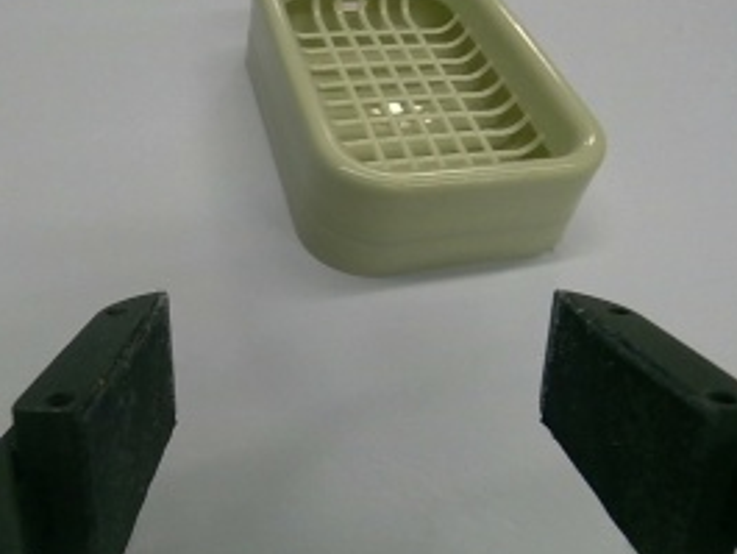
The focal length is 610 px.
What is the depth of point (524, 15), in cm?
26.7
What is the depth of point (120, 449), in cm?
7.7
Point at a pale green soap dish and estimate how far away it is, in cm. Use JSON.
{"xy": [438, 137], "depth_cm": 18.6}
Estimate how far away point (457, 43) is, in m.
0.216
